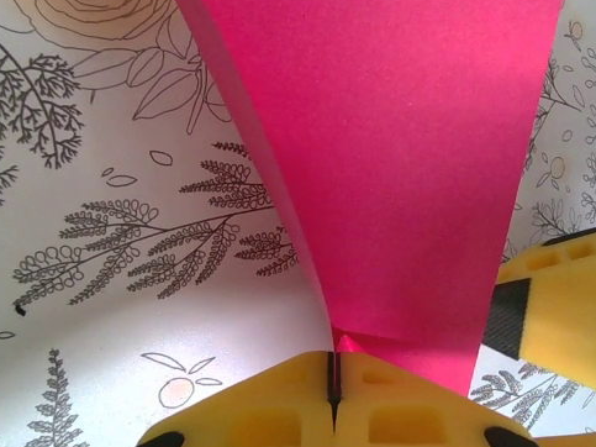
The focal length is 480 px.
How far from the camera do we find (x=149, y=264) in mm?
116

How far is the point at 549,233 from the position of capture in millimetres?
187

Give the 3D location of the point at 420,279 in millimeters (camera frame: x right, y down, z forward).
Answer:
(30, 14, 118)

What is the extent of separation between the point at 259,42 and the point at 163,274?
59 millimetres

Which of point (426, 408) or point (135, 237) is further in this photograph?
point (135, 237)

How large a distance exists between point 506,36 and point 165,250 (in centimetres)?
8.7

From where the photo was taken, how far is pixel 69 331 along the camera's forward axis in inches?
4.34

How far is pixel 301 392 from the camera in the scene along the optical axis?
7.6 centimetres

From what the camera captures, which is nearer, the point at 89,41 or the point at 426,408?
the point at 426,408

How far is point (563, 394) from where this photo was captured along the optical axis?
206 millimetres

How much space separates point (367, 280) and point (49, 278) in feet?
0.234

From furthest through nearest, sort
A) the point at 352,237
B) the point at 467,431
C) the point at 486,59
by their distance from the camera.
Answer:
the point at 352,237 → the point at 486,59 → the point at 467,431

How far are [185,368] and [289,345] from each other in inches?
1.15

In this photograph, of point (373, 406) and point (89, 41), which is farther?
point (89, 41)

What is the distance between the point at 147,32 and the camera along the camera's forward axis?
10.8 centimetres

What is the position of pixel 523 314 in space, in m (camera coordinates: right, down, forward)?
(0.070, 0.028, 0.147)

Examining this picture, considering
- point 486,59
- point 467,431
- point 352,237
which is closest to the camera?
point 467,431

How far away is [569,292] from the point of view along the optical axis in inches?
5.53

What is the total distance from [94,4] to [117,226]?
0.159 ft

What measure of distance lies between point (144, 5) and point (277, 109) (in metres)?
0.041

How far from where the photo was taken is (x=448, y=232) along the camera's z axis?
0.111m

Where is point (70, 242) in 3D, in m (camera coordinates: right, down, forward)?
(-0.049, 0.004, 0.108)

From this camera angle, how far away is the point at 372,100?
9.5 cm
